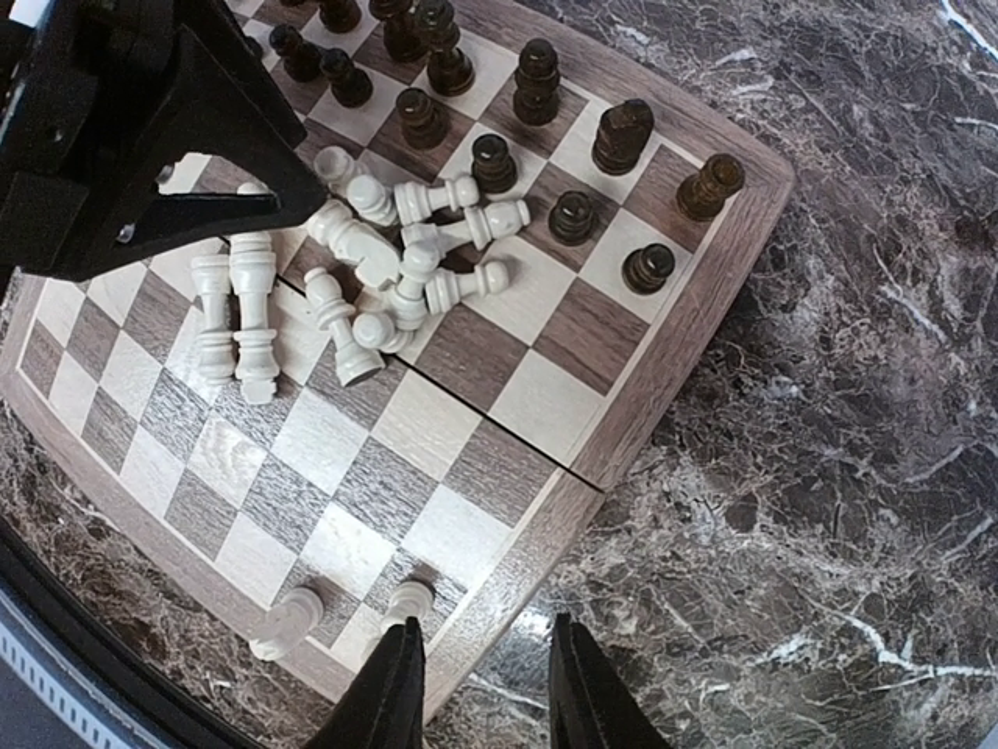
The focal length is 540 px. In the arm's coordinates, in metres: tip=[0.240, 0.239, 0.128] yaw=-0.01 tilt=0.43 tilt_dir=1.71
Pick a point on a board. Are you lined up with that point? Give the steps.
Board: pixel (452, 472)
Going straight down, the gripper lands at: (504, 518)
Offset right in the image ≈ -0.017 m
Offset up in the image ≈ 0.017 m
Image right, in the arm's axes = (cos(yaw), sin(yaw)) = (cos(-0.01), sin(-0.01)) = (1.000, -0.010)
Image up, in the arm's axes = (-sin(yaw), cos(yaw)) = (0.010, 1.000)
Move = offset right × image right + offset up × image up = -0.017 × (1.000, -0.010) + 0.017 × (0.010, 1.000) = (-0.017, 0.017) m
Goal = tip + move = (0.240, 0.239) + (-0.017, 0.017) = (0.223, 0.256) m
Distance to move = √((-0.017)² + 0.017²) = 0.024 m
Lined up (within 0.02 m)? 0.024 ≥ 0.02, so no
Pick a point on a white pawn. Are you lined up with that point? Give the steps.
White pawn: pixel (359, 362)
Going straight down, the gripper lands at: (504, 518)
Offset right in the image ≈ -0.047 m
Offset up in the image ≈ 0.055 m
Image right, in the arm's axes = (cos(yaw), sin(yaw)) = (cos(-0.01), sin(-0.01)) = (1.000, -0.010)
Image up, in the arm's axes = (-sin(yaw), cos(yaw)) = (0.010, 1.000)
Move = offset right × image right + offset up × image up = -0.047 × (1.000, -0.010) + 0.055 × (0.010, 1.000) = (-0.046, 0.055) m
Goal = tip + move = (0.240, 0.239) + (-0.046, 0.055) = (0.194, 0.294) m
Distance to move = √((-0.046)² + 0.055²) = 0.072 m
Lined up (within 0.02 m)? 0.072 ≥ 0.02, so no
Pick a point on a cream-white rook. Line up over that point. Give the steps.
Cream-white rook: pixel (417, 202)
Going straight down, the gripper lands at: (504, 518)
Offset right in the image ≈ -0.028 m
Offset up in the image ≈ 0.109 m
Image right, in the arm's axes = (cos(yaw), sin(yaw)) = (cos(-0.01), sin(-0.01)) = (1.000, -0.010)
Image up, in the arm's axes = (-sin(yaw), cos(yaw)) = (0.010, 1.000)
Move = offset right × image right + offset up × image up = -0.028 × (1.000, -0.010) + 0.109 × (0.010, 1.000) = (-0.027, 0.109) m
Goal = tip + move = (0.240, 0.239) + (-0.027, 0.109) = (0.213, 0.348) m
Distance to move = √((-0.027)² + 0.109²) = 0.112 m
Lined up to begin with (within 0.02 m)? 0.112 ≥ 0.02, so no
